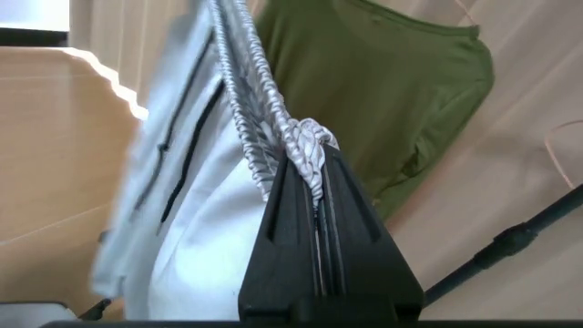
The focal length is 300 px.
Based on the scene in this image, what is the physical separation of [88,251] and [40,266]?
116mm

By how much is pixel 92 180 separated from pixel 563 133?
4.388 ft

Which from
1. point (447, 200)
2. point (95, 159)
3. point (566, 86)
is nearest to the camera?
point (566, 86)

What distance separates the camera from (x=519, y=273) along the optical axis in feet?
2.402

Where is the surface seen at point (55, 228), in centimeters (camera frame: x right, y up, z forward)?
(-72.5, -19.0, 89.5)

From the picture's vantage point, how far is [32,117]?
111.2 cm

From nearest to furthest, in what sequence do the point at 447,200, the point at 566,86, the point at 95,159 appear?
the point at 566,86, the point at 447,200, the point at 95,159

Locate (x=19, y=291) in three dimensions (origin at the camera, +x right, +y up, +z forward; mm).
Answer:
(-710, -325, 762)

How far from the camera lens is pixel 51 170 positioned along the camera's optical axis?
101.1 centimetres

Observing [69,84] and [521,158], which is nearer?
[521,158]

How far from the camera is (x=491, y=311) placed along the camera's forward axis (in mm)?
809

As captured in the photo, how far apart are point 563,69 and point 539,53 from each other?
5.0 cm

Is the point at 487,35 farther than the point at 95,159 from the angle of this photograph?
No

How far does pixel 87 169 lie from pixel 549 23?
1350 millimetres

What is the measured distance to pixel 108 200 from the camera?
102.5 cm

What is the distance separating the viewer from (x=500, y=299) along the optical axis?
0.783 meters

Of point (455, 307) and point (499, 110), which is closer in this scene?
point (499, 110)

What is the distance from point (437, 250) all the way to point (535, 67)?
0.509 metres

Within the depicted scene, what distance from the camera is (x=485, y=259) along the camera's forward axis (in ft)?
1.882

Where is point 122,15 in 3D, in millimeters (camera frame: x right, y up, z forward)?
(-626, 558, 1080)

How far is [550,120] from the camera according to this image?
0.585 m

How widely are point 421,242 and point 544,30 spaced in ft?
1.878

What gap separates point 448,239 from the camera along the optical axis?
31.79 inches
